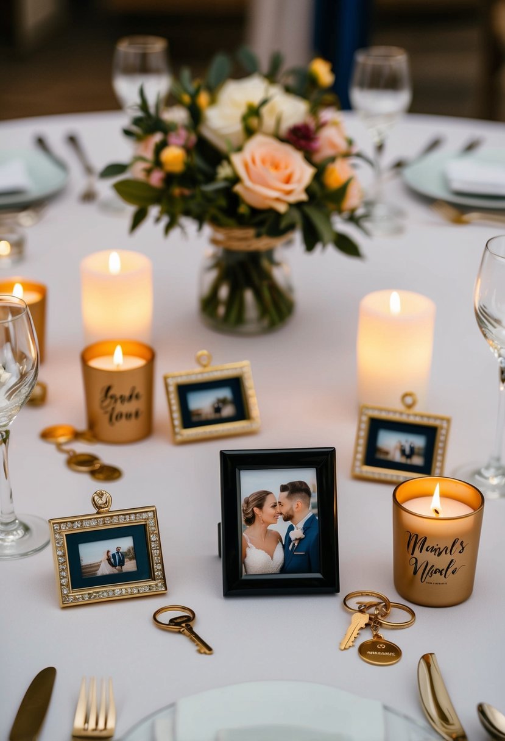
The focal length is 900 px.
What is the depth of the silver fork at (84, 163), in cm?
181.4
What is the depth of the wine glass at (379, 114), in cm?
166.6
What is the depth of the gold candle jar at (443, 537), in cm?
80.2
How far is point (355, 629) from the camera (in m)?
0.779
